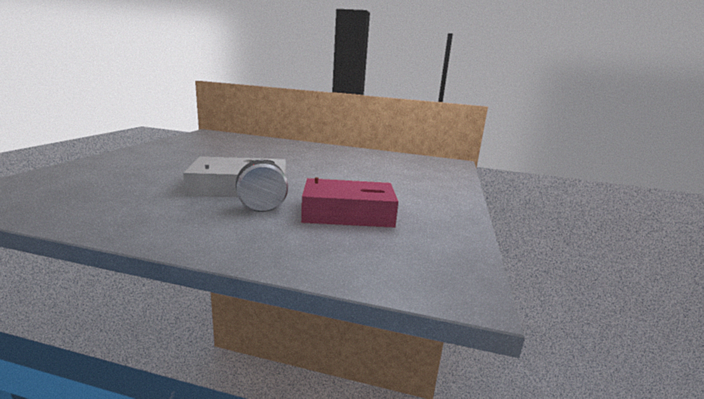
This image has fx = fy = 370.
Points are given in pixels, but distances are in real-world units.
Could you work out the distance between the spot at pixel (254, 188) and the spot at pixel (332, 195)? 5.1 inches
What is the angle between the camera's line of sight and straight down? 70 deg
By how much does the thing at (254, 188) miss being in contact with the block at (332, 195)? 1.1 inches
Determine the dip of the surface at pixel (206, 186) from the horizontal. 90 deg
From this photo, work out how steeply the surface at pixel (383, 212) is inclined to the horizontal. 90 deg
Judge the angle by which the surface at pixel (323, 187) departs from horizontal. 0 deg
